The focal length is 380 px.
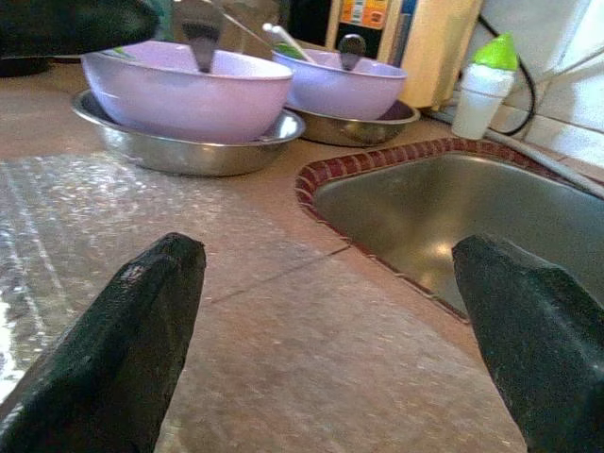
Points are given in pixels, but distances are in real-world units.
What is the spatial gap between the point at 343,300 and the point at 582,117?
1.458ft

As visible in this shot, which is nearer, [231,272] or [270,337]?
[270,337]

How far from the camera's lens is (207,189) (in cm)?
23.8

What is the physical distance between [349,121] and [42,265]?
0.245 m

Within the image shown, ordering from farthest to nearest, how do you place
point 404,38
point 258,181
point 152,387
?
point 404,38, point 258,181, point 152,387

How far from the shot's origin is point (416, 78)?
1.416 feet

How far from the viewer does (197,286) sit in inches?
3.63

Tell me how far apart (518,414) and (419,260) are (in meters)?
0.389

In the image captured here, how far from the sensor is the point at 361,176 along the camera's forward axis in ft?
1.094

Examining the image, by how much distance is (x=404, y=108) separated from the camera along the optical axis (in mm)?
391

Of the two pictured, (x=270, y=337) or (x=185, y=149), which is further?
(x=185, y=149)

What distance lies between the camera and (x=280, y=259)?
186mm

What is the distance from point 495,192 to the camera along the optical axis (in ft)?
1.426

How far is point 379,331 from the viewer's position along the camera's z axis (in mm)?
152

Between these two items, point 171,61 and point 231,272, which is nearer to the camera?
point 231,272

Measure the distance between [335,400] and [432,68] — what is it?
42.1cm

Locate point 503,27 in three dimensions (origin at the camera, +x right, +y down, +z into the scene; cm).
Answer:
(25.6, -24.4, 47.6)

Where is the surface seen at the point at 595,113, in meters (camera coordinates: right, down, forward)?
(0.338, -0.123, 0.432)

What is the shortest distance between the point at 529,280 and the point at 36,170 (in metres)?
0.263

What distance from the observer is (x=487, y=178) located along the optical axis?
43.4cm

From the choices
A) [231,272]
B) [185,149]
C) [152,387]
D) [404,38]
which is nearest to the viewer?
[152,387]

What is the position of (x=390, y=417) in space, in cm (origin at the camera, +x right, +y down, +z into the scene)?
(2.8, 6.2, 11.9)

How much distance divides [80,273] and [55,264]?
1.3cm
